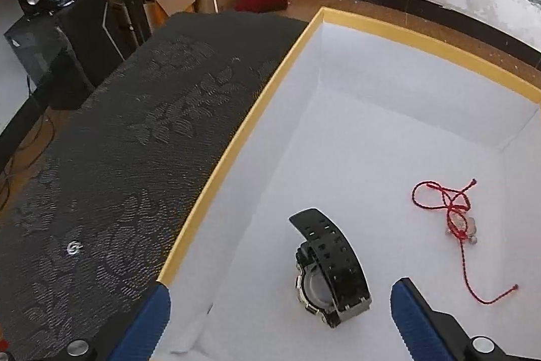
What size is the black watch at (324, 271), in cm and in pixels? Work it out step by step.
Actual size ≈ 8.1 cm
Edges: (301, 210), (344, 320)
Size in the image = √((344 − 301)² + (320 − 210)²) = 118 px
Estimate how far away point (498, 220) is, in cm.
25.3
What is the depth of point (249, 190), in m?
0.230
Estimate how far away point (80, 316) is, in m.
0.221
